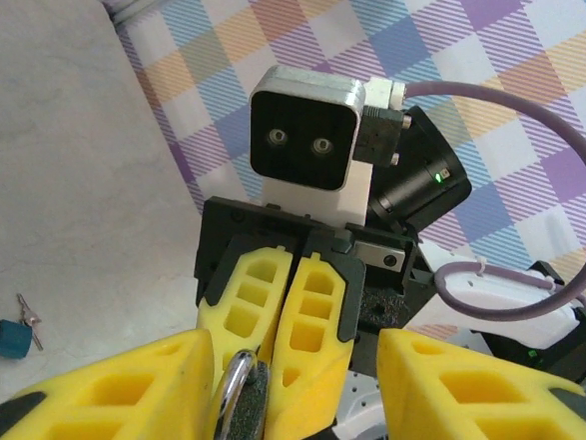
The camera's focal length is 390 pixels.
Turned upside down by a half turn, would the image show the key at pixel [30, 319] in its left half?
No
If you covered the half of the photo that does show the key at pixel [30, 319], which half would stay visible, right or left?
Right
